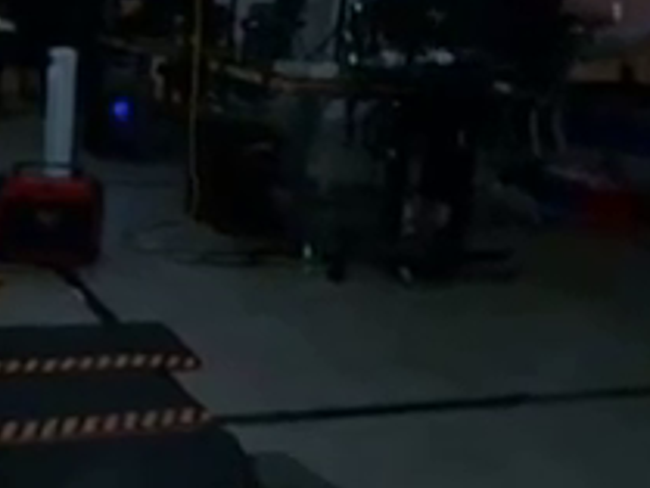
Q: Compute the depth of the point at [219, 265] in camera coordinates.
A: Close to 477 cm.
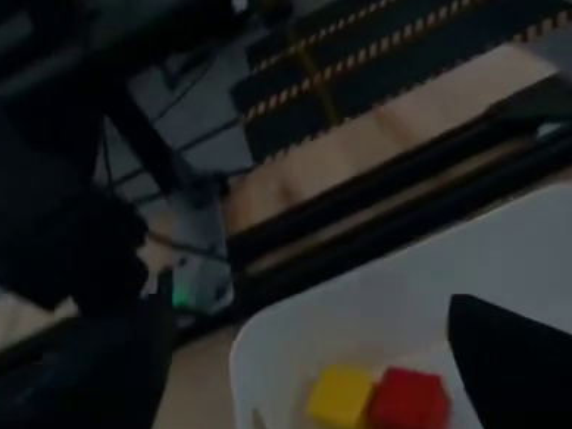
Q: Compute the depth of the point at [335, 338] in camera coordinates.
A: Close to 25 cm.
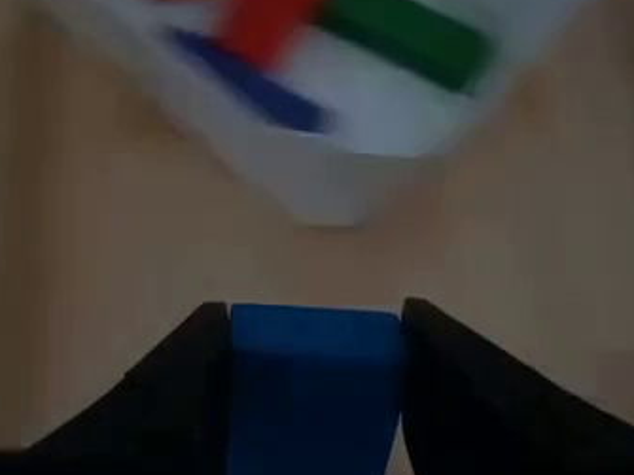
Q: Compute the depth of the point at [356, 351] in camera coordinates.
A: Close to 9 cm.
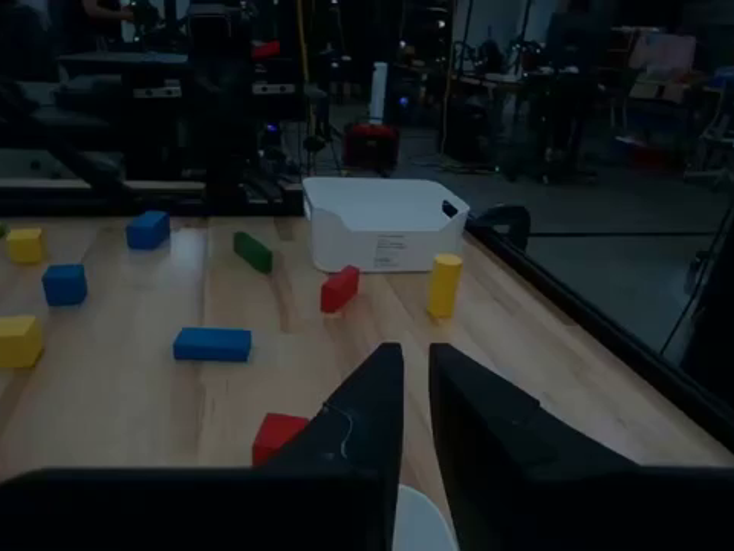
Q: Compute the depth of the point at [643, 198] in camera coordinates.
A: Close to 447 cm.
